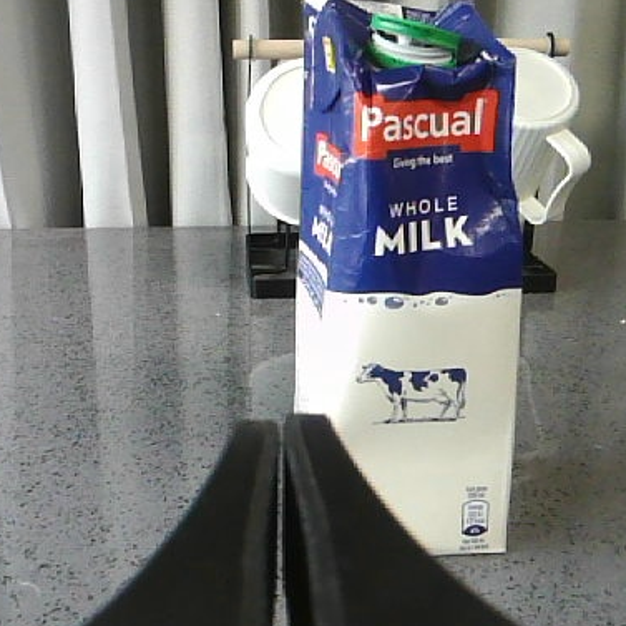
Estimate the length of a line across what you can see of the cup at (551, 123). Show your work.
Actual size ≈ 10.6 cm
Endpoints: (551, 58), (551, 218)
Apparent size = 218 − 58 = 160 px
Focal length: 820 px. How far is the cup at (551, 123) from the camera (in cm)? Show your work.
Depth = focal length × actual size ÷ apparent size = 820 × 10.6 ÷ 160 = 54.3 cm
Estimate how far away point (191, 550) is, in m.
0.079
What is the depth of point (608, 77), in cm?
78.9
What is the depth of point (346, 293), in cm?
26.3
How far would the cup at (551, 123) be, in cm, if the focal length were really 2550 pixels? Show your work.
Depth = focal length × actual size ÷ apparent size = 2550 × 10.6 ÷ 160 = 168.9 cm
